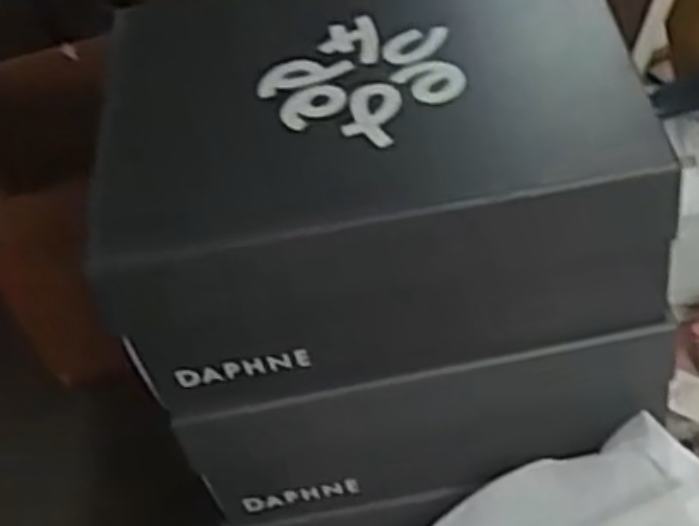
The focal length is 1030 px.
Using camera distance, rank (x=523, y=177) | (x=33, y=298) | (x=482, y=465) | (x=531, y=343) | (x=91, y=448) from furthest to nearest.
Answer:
(x=91, y=448) > (x=33, y=298) > (x=482, y=465) > (x=531, y=343) > (x=523, y=177)

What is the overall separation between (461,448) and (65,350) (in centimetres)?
112.1

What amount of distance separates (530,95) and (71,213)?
1132 millimetres

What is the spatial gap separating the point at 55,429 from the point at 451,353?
6.108 feet

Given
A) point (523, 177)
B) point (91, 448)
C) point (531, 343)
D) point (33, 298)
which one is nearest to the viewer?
point (523, 177)

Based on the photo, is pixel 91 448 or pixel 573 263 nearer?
pixel 573 263

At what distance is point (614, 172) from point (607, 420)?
0.182 metres

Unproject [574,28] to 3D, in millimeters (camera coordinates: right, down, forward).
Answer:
(130, -134, 598)

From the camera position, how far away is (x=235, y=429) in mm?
601

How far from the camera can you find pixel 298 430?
61.0 cm

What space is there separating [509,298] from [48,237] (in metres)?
1.168

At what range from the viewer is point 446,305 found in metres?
0.555

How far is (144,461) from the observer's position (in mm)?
2243

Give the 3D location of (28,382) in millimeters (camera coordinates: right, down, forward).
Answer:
(-669, 261, 2294)

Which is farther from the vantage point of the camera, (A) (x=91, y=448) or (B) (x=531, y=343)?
(A) (x=91, y=448)

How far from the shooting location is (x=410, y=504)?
0.663 meters

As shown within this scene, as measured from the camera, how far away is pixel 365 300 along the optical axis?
1.811ft

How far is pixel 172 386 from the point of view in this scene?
586mm

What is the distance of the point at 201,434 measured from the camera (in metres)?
0.600

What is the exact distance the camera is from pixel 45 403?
2.284 meters

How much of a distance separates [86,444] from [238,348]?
179.7 cm

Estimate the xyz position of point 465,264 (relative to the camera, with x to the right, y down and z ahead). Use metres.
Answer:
(0.060, 0.001, 0.535)

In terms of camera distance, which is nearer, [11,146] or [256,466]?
[256,466]
